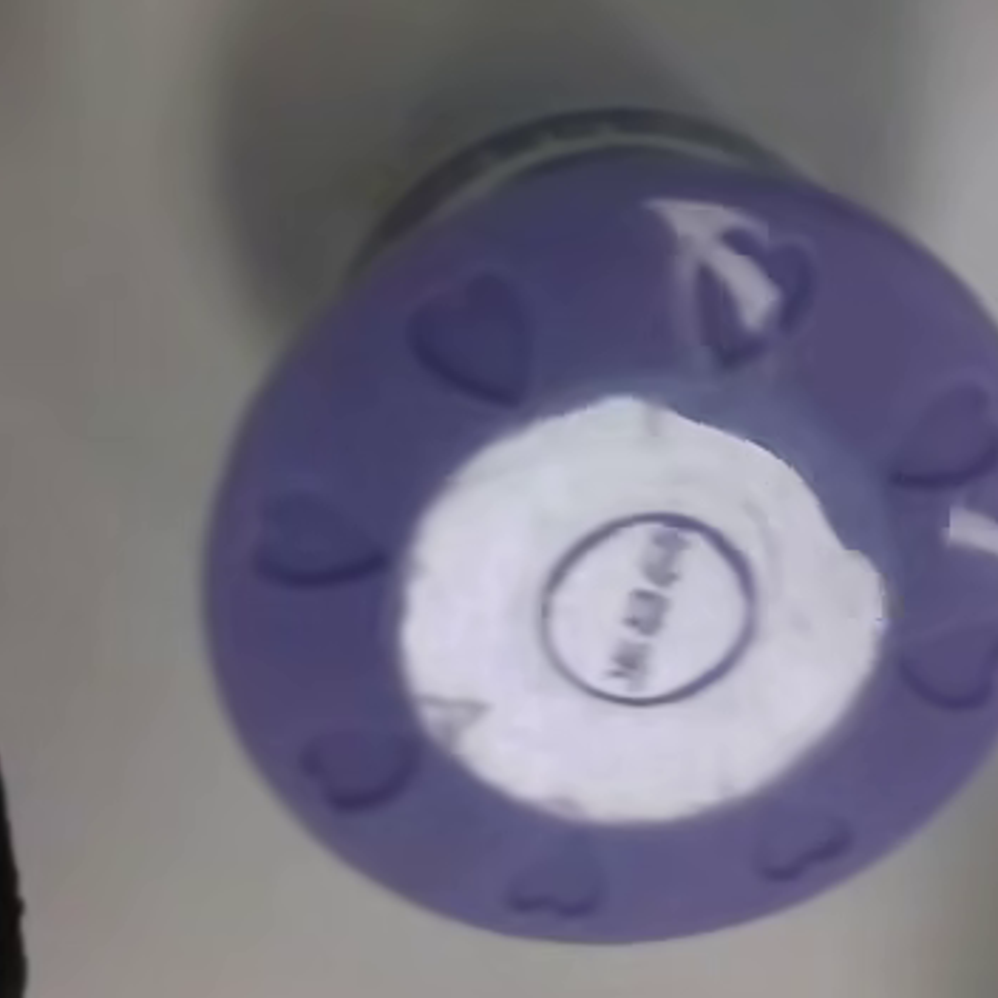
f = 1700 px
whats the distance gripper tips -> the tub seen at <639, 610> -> 0.030 m
